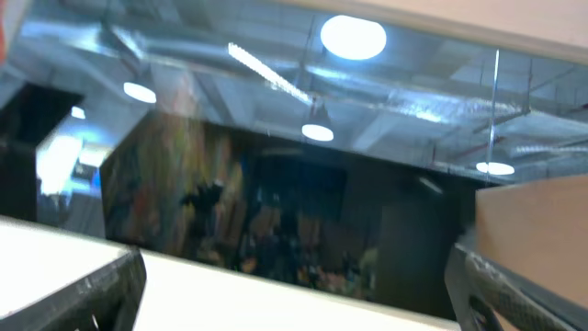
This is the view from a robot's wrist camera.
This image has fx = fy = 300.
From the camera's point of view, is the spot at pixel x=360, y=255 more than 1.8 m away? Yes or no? No.
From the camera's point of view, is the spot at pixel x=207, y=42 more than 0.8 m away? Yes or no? Yes.
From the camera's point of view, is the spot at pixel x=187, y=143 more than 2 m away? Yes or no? No.
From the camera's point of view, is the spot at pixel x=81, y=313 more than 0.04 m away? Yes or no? Yes.
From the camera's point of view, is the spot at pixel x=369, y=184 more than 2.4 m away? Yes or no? No.
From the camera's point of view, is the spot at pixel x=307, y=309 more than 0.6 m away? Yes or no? Yes.
